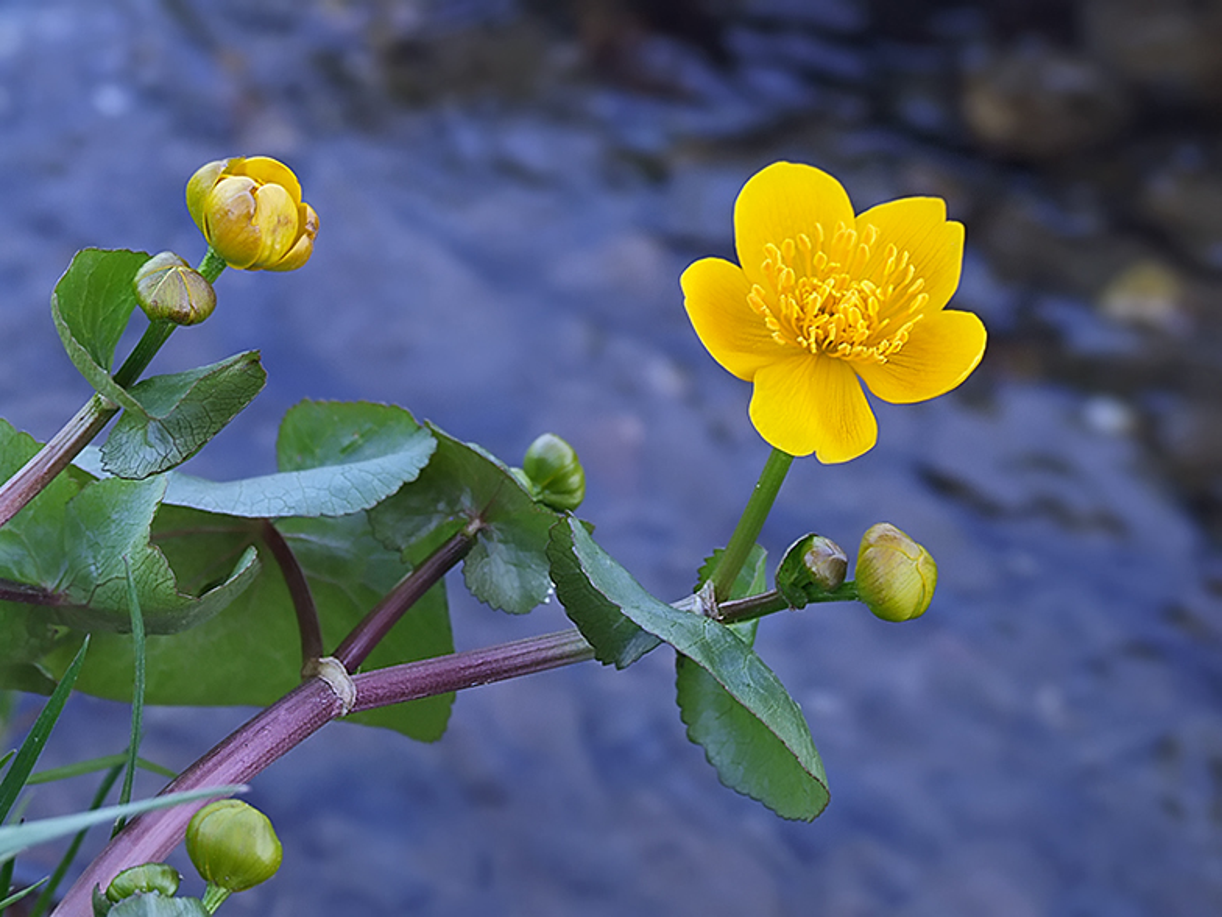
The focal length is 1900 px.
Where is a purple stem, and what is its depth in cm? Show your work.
Position in the image: (306, 724)
Edge pixels: (53, 916), (572, 630)
Size in pixels = sqrt((572 - 53)**2 + (916 - 630)**2) = 593 px
Real size ~ 7.2 cm
Distance from the camera = focal length * real size / size in pixels = 1900 * 7.2 / 593 = 23.1 cm
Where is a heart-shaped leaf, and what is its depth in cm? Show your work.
Position in the image: (722, 660)
Edge pixels: (554, 529), (825, 803)
Size in pixels = sqrt((825 - 554)**2 + (803 - 529)**2) = 385 px
Real size ~ 4.7 cm
Distance from the camera = focal length * real size / size in pixels = 1900 * 4.7 / 385 = 23.2 cm
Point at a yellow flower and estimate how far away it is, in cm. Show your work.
Position in the image: (833, 309)
Edge pixels: (736, 231), (942, 393)
Size in pixels = sqrt((942 - 736)**2 + (393 - 231)**2) = 262 px
Real size ~ 3.6 cm
Distance from the camera = focal length * real size / size in pixels = 1900 * 3.6 / 262 = 26.1 cm
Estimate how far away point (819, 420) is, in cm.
25.1
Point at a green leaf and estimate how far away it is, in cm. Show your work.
Position in the image: (270, 619)
Edge pixels: (49, 660), (448, 613)
Size in pixels = sqrt((448 - 49)**2 + (660 - 613)**2) = 402 px
Real size ~ 5.8 cm
Distance from the camera = focal length * real size / size in pixels = 1900 * 5.8 / 402 = 27.4 cm
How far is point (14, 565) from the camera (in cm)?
24.0
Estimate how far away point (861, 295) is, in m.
0.258
